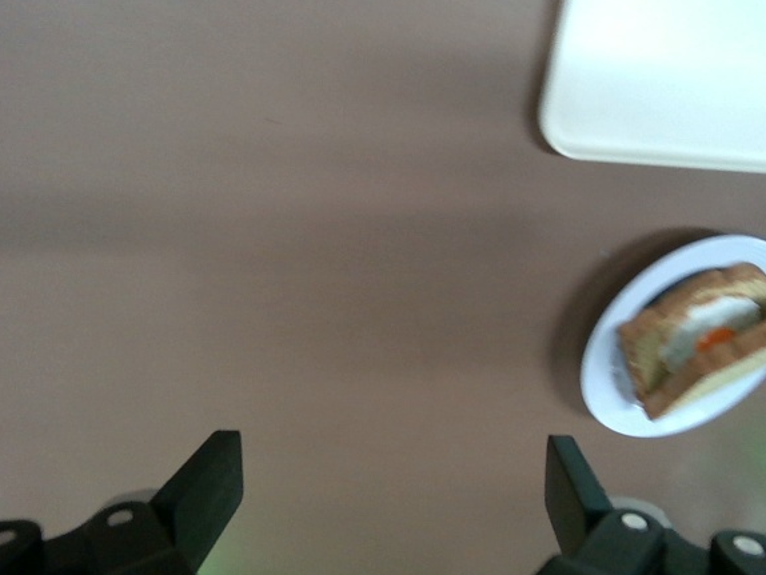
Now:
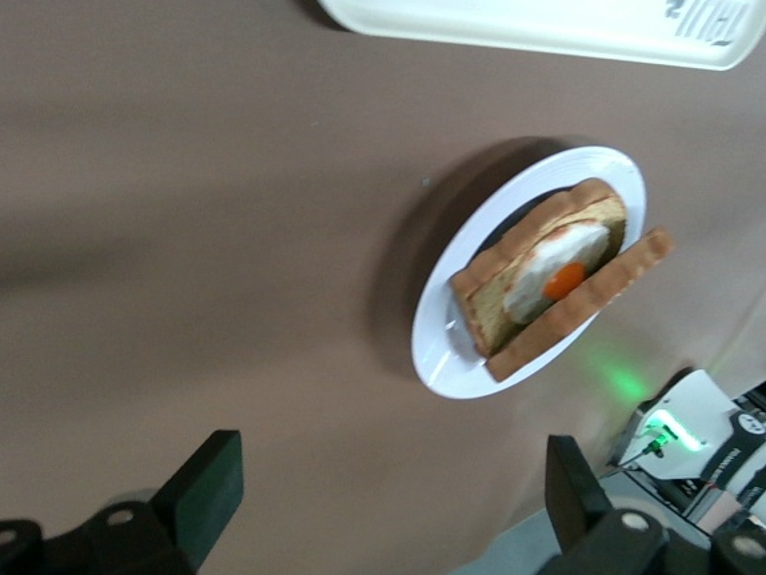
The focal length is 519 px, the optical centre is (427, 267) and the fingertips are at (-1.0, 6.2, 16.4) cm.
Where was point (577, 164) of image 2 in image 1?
[729, 250]
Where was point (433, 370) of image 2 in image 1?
[597, 402]
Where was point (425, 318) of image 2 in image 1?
[593, 356]
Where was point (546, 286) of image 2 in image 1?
[698, 344]
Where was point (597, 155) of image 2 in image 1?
[748, 244]
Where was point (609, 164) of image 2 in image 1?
[760, 252]
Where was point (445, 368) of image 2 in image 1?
[607, 403]
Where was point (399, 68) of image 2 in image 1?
[592, 178]
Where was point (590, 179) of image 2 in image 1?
[741, 262]
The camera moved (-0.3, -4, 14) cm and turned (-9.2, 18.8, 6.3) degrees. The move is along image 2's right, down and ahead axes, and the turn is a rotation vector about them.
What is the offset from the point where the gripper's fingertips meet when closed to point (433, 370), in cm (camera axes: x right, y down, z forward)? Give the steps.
In image 1: (597, 402)
Lens distortion: small
Without the rotation = (597, 402) rotated by (9.2, -18.8, -6.3) degrees = (427, 302)
Disparity in y = 302 - 370 = -68 px
Pixels from centre = 302 - 267 = 35 px
Depth = (focal length × move down - pixels from centre × move ahead) / disparity = (519 × (-4) - 35 × 14) / (-68) = (-2076 - 490) / (-68) = -2566 / (-68) = 37.7 cm
Right of the camera = (x - centre x) × depth / focal length = (433 - 427) × 37.7 / 519 = 0.4 cm
Down from the camera = (y - centre y) × depth / focal length = (370 - 267) × 37.7 / 519 = 7.5 cm
From the fingertips = (right, down, depth) - fingertips = (0.4, 7.5, 37.7) - (-1.0, 6.2, 16.4) = (1.4, 1.3, 21.3) cm
Would the fingertips close on that exact spot? no
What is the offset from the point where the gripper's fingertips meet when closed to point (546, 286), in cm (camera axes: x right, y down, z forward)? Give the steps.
In image 1: (698, 344)
Lens distortion: small
Without the rotation = (698, 344) rotated by (9.2, -18.8, -6.3) degrees = (508, 238)
Disparity in y = 238 - 286 = -48 px
Pixels from centre = 238 - 267 = -29 px
Depth = (focal length × move down - pixels from centre × move ahead) / disparity = (519 × (-4) - (-29) × 14) / (-48) = (-2076 - (-406)) / (-48) = -1670 / (-48) = 34.8 cm
Right of the camera = (x - centre x) × depth / focal length = (546 - 427) × 34.8 / 519 = 8.0 cm
Down from the camera = (y - centre y) × depth / focal length = (286 - 267) × 34.8 / 519 = 1.3 cm
From the fingertips = (right, down, depth) - fingertips = (8.0, 1.3, 34.8) - (-1.0, 6.2, 16.4) = (9.0, -4.9, 18.4) cm
Would the fingertips close on that exact spot? no
